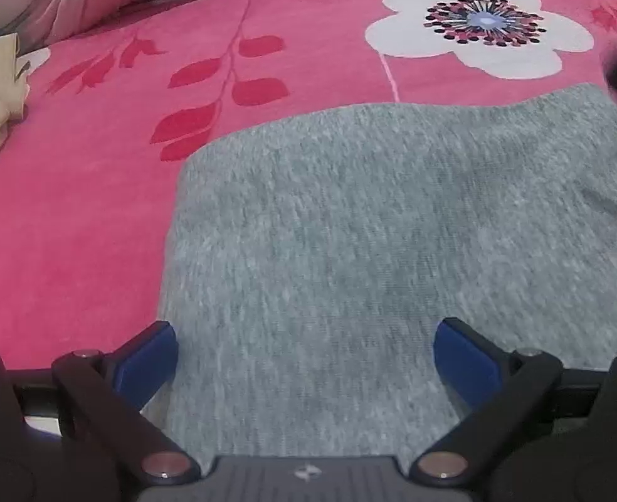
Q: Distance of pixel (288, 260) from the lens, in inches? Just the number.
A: 6.3
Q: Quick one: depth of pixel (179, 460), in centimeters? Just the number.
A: 6.4
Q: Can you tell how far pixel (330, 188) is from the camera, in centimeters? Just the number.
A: 17.2
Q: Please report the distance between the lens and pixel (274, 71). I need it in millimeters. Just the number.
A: 376
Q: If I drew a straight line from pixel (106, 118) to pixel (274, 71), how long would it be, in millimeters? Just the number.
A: 147
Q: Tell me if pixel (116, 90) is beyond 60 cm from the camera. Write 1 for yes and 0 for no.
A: 0
